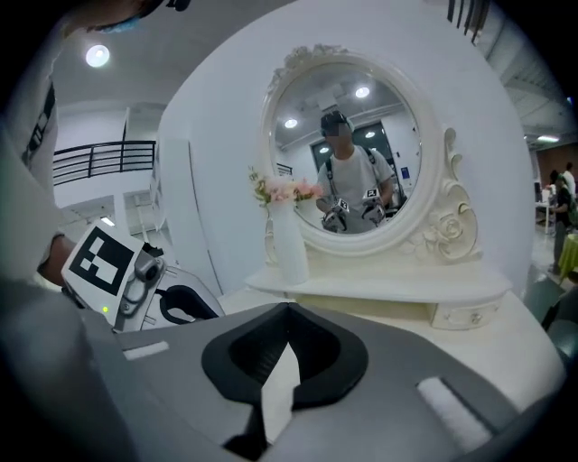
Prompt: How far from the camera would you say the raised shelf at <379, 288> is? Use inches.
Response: 10.2 in

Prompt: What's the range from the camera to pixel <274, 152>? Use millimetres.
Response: 463 mm

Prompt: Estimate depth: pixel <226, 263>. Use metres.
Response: 0.849 m

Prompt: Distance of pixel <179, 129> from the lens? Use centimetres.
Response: 96.4 cm

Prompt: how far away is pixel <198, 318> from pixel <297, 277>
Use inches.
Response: 10.7 in

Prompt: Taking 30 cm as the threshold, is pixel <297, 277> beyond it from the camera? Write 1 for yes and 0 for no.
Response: 1

